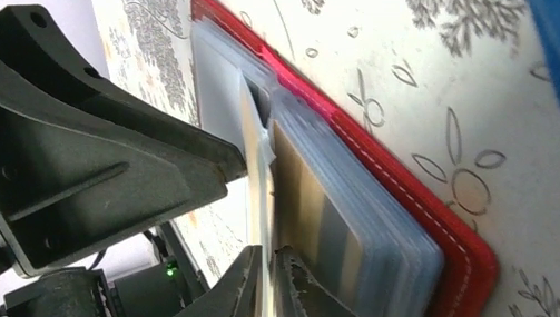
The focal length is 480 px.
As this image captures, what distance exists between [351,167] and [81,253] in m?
0.110

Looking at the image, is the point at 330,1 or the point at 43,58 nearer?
the point at 330,1

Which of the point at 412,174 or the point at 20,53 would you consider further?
the point at 20,53

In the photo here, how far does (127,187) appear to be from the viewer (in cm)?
16.9

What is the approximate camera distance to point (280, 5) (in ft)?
0.473

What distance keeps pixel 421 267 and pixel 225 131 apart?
115mm

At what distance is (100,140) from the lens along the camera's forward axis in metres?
0.166

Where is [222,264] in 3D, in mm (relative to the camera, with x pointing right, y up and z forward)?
(-39, -70, 315)

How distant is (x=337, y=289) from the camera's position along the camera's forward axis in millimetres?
120

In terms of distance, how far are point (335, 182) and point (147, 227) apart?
3.32 inches

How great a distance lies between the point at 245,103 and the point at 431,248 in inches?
3.21

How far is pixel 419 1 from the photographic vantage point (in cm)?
9.4

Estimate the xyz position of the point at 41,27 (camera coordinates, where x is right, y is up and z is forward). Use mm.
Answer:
(-101, 55, 205)

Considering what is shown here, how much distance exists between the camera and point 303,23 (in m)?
0.135

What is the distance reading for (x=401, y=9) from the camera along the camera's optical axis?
99 mm

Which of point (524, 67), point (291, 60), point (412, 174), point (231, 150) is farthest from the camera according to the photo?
point (231, 150)

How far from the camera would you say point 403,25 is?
99 mm

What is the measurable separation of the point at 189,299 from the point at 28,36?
0.282 metres

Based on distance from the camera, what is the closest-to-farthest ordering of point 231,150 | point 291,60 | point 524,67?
point 524,67, point 291,60, point 231,150

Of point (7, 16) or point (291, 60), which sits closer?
point (291, 60)

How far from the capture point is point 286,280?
110 millimetres

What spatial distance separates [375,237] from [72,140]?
0.379 ft

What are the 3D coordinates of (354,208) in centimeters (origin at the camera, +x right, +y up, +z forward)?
(1.7, -1.2, 11.0)
